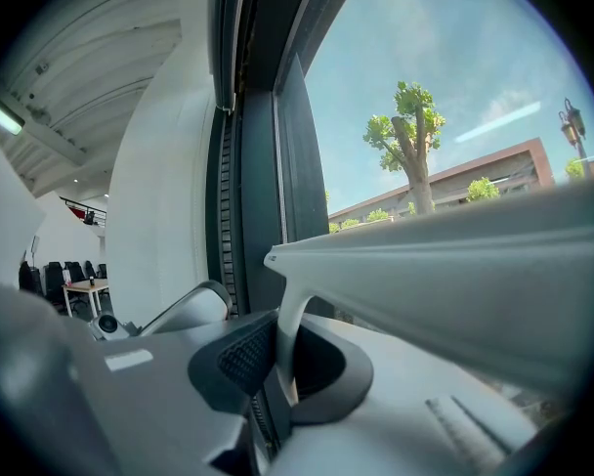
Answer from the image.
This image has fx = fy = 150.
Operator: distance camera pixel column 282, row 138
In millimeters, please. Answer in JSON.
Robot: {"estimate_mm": 201}
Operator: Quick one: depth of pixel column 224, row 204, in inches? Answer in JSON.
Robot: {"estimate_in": 7.2}
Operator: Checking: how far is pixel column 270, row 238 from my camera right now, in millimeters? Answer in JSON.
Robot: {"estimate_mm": 185}
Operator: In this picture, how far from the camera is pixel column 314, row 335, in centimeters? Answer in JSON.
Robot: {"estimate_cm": 7.4}
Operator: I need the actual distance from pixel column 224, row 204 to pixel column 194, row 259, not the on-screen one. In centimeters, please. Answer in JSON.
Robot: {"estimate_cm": 11.0}
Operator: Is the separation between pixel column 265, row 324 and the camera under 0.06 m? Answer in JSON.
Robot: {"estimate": false}
